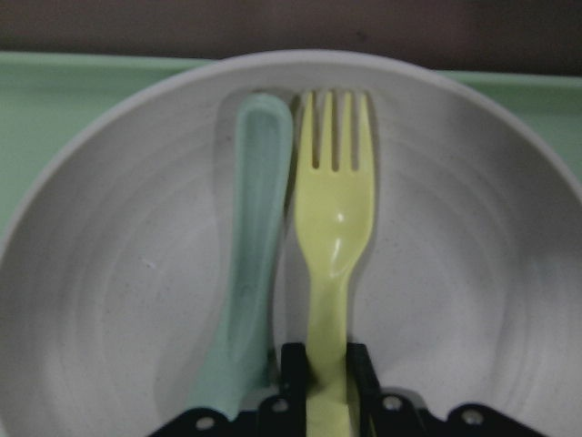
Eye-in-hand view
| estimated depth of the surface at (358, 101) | 12.9 centimetres. |
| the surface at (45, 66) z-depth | 13.1 centimetres. |
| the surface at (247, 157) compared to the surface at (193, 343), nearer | The surface at (247, 157). |
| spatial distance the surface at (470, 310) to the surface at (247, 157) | 9.7 centimetres. |
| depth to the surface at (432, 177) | 13.7 centimetres. |
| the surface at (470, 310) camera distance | 15.4 centimetres. |
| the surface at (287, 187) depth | 14.1 centimetres. |
